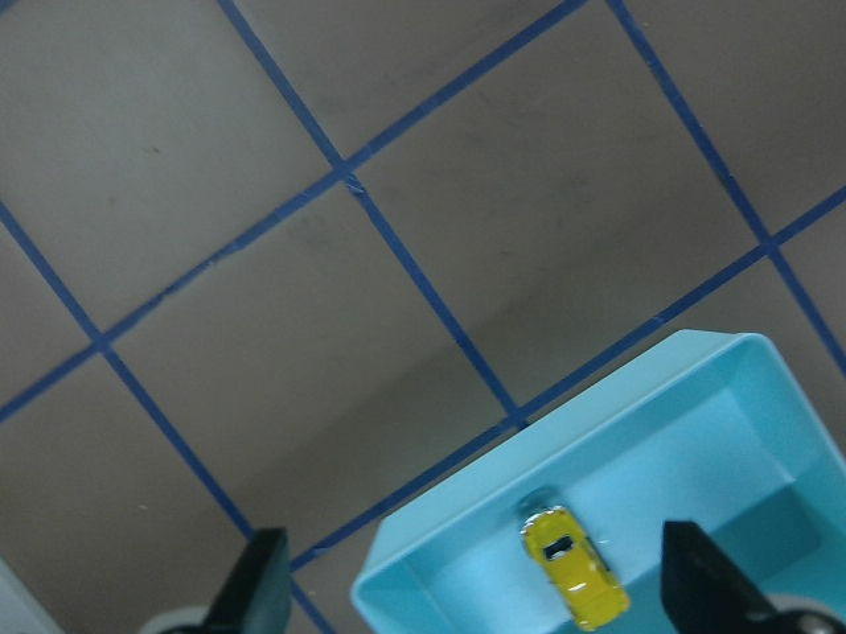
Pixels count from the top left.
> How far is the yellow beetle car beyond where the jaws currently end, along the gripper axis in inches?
12 inches.
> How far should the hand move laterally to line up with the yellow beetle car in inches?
3 inches right.
